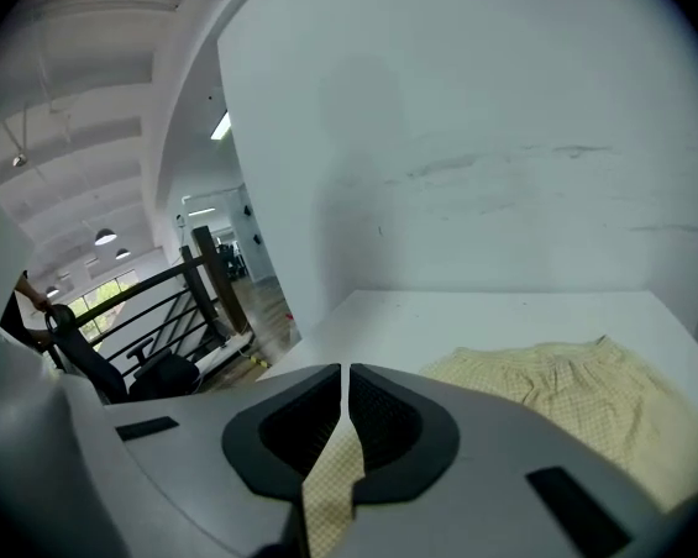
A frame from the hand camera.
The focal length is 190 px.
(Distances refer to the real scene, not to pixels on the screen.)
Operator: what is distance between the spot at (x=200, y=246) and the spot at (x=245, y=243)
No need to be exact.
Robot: 2.8 meters
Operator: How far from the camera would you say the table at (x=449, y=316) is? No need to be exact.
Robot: 0.4 meters
